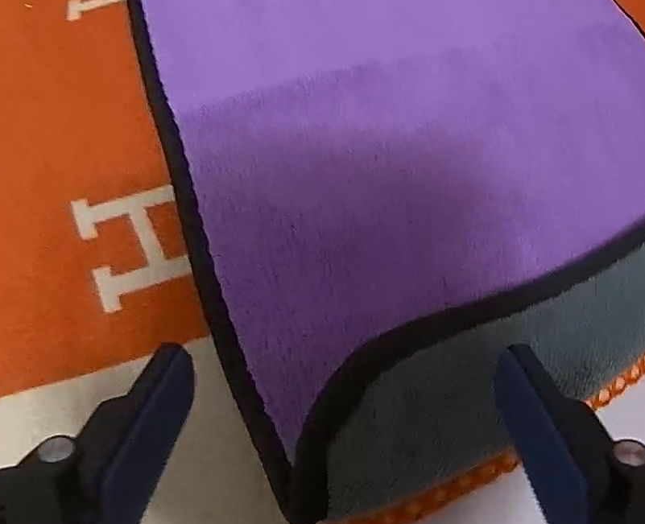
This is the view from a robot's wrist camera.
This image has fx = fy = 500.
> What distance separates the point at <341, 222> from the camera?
17.0cm.
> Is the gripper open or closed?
The gripper is open, with its two fingers spread well apart.
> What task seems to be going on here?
Handling or folding cloths
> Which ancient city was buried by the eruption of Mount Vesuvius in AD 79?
The Roman city of Pompeii was buried by that eruption.
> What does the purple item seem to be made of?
It seems to be made of a soft, plush fabric.
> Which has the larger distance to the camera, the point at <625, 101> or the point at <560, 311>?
The point at <625, 101>.
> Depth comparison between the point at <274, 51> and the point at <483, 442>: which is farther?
The point at <274, 51>.
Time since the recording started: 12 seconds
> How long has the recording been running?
12 seconds
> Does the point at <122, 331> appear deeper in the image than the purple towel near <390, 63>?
No.
